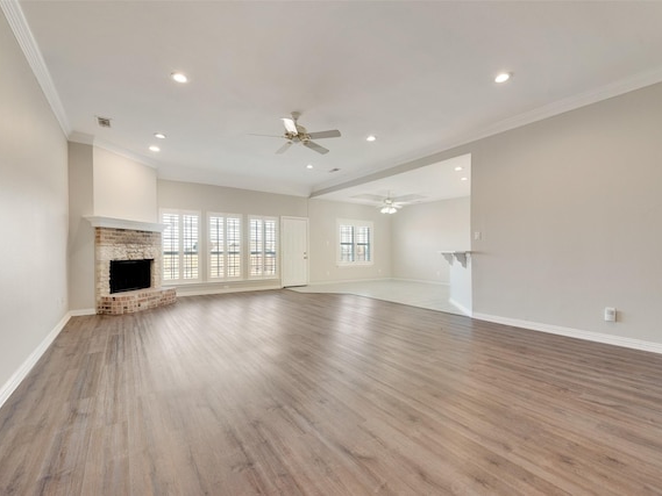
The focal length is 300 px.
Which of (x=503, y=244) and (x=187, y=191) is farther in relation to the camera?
(x=187, y=191)

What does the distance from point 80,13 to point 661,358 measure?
251 inches

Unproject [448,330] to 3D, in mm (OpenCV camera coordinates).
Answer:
(1659, 1163, 4169)

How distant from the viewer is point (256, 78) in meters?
3.37

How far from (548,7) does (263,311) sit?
17.6 feet

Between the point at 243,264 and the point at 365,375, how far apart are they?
249 inches

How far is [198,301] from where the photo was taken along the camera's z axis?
6680mm

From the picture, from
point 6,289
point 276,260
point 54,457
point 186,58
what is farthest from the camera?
point 276,260

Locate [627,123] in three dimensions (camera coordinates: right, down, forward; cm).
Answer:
(346, -145, 345)

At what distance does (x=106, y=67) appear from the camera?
318 centimetres

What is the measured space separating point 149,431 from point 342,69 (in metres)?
3.60

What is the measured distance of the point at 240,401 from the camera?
222 cm

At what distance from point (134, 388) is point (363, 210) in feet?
30.8

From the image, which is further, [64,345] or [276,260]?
[276,260]

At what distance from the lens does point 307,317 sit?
5049 mm

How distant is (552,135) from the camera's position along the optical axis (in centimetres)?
402

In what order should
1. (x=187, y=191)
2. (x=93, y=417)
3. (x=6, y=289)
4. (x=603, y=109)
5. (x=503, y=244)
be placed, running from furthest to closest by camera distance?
1. (x=187, y=191)
2. (x=503, y=244)
3. (x=603, y=109)
4. (x=6, y=289)
5. (x=93, y=417)

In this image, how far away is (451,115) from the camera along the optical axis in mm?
4282

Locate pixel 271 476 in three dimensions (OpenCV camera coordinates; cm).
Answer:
(-30, 115, 148)

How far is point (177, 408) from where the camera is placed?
2125 millimetres

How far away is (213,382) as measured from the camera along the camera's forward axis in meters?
2.53

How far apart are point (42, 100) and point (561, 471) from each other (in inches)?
226

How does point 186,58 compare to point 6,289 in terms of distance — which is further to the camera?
point 186,58
